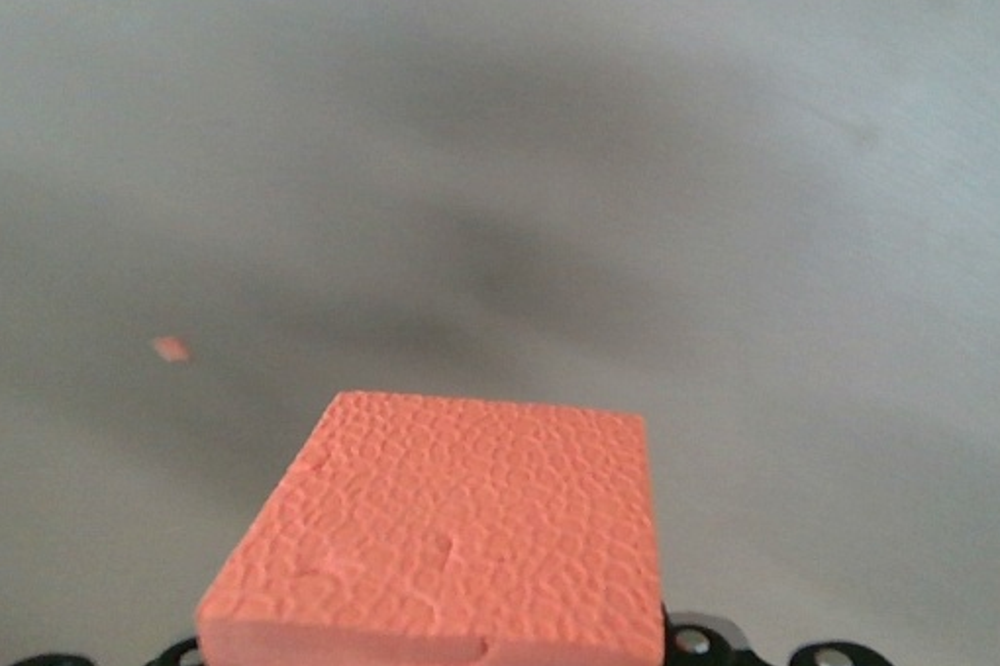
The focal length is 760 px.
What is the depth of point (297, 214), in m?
0.32
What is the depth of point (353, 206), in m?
0.31
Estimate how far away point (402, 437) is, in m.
0.14
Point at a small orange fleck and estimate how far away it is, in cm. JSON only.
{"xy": [169, 349], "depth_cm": 35.4}
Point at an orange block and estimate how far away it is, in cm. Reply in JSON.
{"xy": [440, 590], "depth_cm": 10.5}
